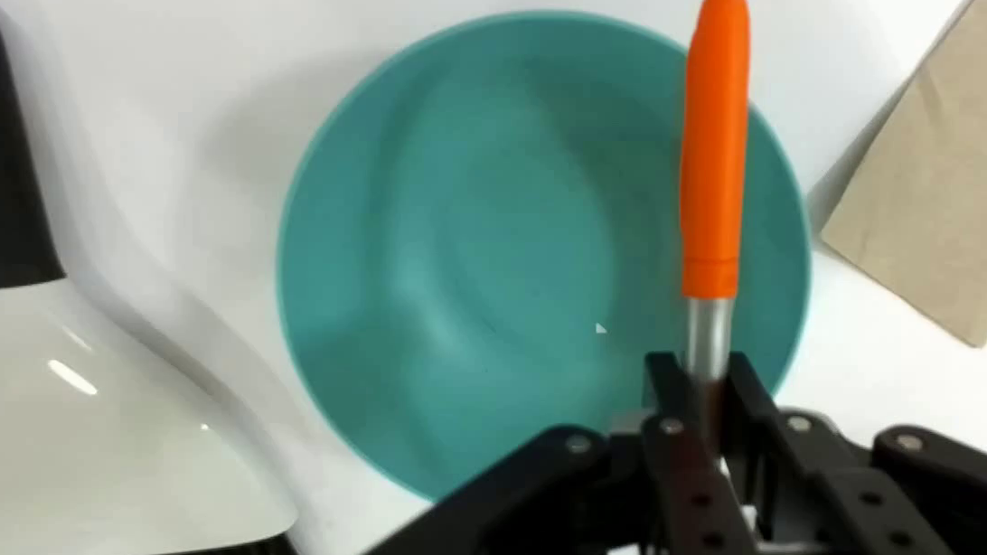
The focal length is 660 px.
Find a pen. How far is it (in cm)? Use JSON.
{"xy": [713, 168], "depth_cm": 14.2}
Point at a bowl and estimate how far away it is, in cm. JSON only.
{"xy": [338, 268], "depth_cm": 22.6}
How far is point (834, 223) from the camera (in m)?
0.279
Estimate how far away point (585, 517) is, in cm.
12.0
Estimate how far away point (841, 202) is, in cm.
27.6
